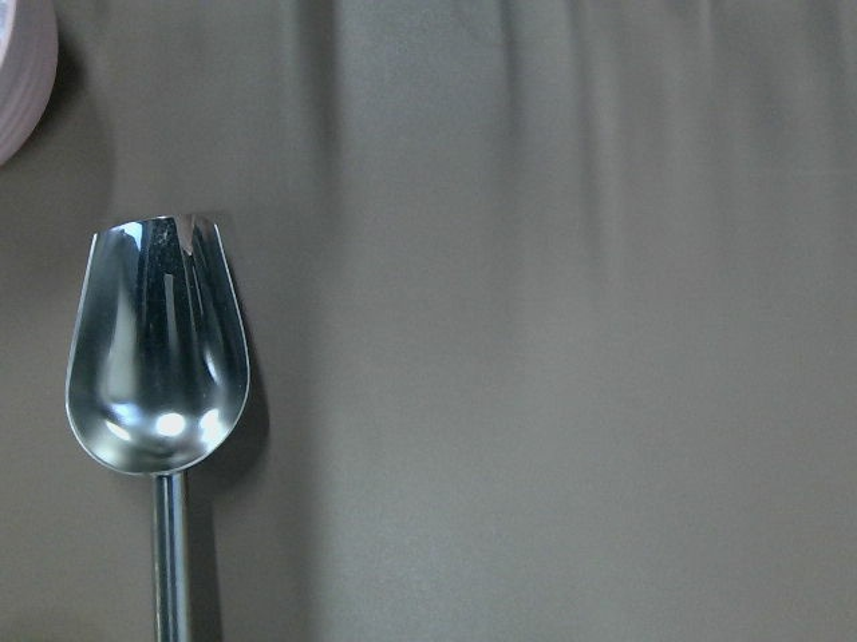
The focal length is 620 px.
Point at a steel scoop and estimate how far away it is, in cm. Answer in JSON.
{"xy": [158, 361], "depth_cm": 34.3}
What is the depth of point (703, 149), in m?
0.38
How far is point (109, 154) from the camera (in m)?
0.37
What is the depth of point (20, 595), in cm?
36.7
